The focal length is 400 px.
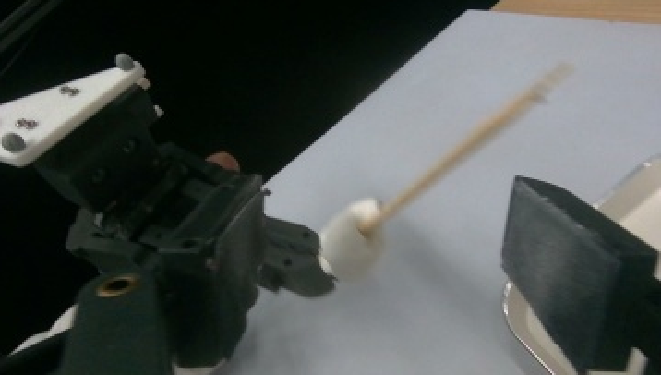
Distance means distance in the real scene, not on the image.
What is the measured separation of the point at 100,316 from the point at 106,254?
0.140 meters

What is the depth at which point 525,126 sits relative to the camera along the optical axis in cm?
32.3

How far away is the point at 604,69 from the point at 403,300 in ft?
0.814

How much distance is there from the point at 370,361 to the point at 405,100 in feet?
0.971

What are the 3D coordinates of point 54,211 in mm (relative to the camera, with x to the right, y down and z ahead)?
(-647, 56, 959)

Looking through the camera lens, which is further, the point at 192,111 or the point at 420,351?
the point at 192,111

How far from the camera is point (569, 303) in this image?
3.08 inches

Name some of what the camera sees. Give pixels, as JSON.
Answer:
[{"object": "marshmallow", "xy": [351, 239]}]

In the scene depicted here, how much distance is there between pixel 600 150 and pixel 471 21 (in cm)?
29.7

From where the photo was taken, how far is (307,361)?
29.6 centimetres

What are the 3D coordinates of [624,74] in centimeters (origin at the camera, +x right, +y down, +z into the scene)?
(22.8, -8.7, 30.0)

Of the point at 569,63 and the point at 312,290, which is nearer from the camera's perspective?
the point at 312,290

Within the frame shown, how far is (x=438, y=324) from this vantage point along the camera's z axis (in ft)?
0.834

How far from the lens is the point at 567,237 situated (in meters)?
0.078

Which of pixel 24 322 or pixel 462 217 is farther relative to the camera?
pixel 24 322

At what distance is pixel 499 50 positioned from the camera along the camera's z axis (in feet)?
1.376

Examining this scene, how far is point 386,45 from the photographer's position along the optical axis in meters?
0.989

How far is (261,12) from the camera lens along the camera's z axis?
0.881 metres
